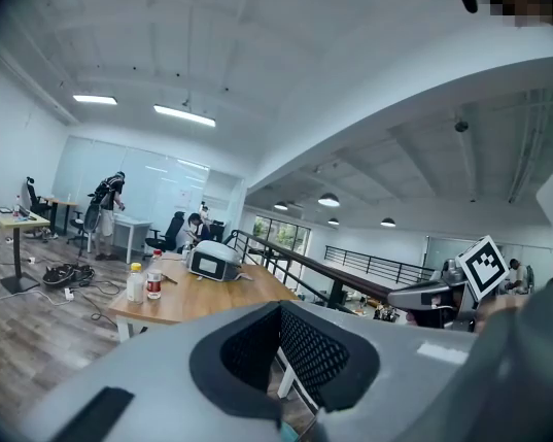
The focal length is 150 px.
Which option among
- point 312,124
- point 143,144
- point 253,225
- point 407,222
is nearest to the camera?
point 312,124

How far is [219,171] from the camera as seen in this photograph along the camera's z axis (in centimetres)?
378.5

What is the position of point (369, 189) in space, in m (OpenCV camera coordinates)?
(3.364, -1.172, 5.102)

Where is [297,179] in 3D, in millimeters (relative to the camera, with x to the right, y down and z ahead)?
(788, -1590, 5851)

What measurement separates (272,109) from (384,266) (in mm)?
6723

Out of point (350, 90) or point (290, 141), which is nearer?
point (350, 90)

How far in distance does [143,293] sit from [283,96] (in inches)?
141.22

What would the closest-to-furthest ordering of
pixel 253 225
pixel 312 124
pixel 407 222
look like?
pixel 312 124
pixel 407 222
pixel 253 225

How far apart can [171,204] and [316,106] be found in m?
3.545

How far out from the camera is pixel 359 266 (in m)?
6.484

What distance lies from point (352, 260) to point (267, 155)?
625.6cm

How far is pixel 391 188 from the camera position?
4594mm

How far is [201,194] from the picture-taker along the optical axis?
3.627m

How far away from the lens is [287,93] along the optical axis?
2536 mm

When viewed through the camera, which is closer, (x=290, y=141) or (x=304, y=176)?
(x=290, y=141)

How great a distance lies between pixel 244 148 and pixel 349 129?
3.378 m

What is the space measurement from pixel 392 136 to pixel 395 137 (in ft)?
0.244

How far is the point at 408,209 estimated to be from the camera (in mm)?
4747

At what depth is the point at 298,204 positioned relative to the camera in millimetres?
7003

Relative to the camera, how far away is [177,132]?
327.8 centimetres

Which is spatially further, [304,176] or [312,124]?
[304,176]

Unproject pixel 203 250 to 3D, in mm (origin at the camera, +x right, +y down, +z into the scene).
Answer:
(-494, 201, 992)

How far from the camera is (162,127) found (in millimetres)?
3103
